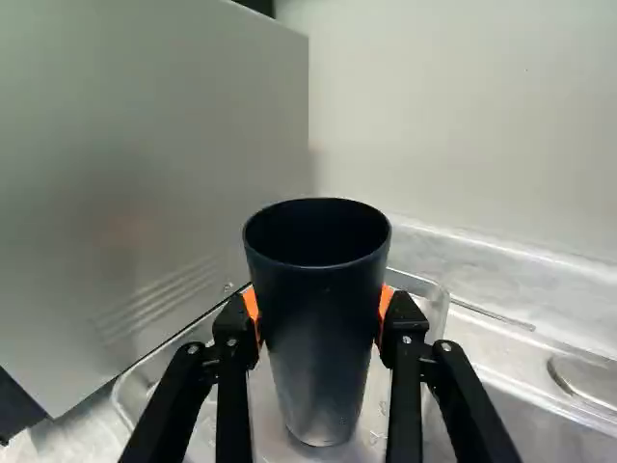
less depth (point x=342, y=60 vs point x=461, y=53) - Point x=461, y=53.
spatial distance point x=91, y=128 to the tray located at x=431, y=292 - 38.3 cm.
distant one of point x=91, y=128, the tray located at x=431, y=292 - The tray located at x=431, y=292.
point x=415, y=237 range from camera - 35.2 cm.
